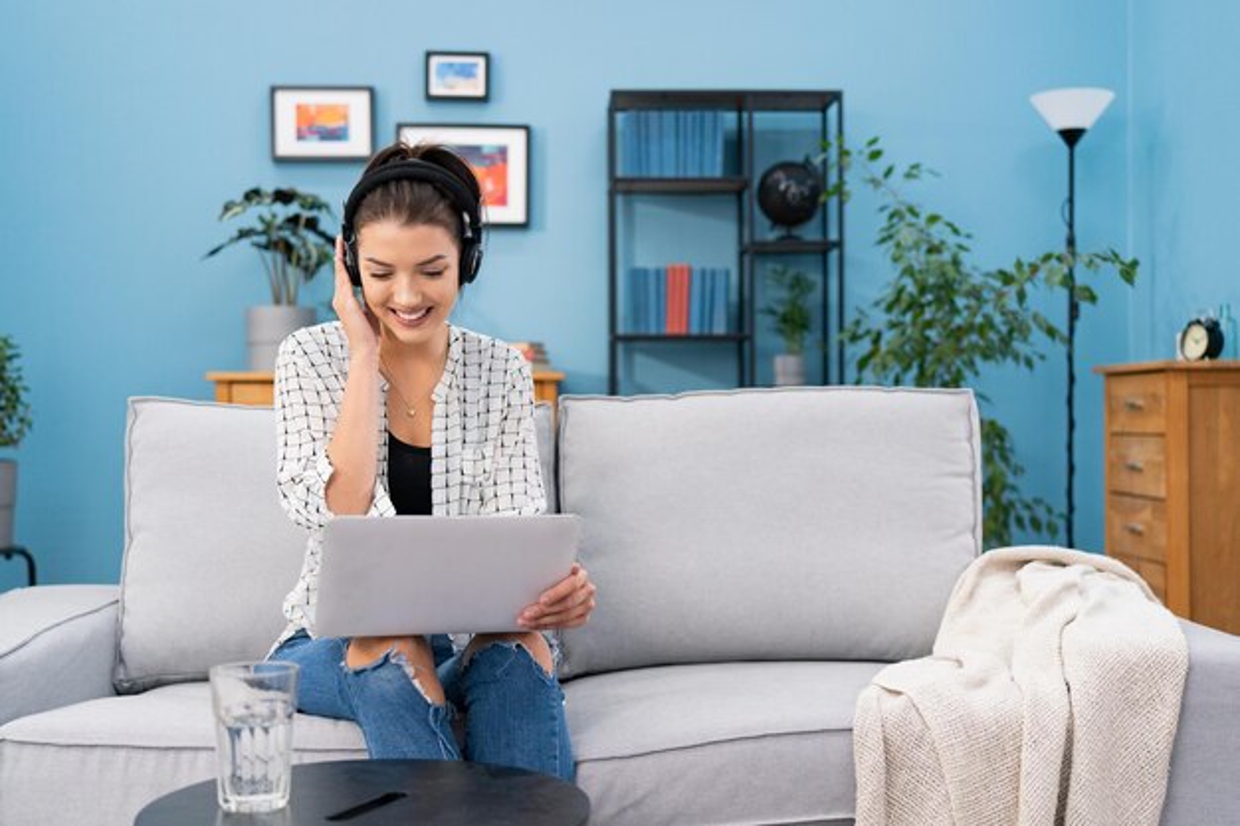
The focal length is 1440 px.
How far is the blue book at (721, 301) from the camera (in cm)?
451.2
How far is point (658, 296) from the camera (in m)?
4.508
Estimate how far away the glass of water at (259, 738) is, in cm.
130.5
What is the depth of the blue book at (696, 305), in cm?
451.2
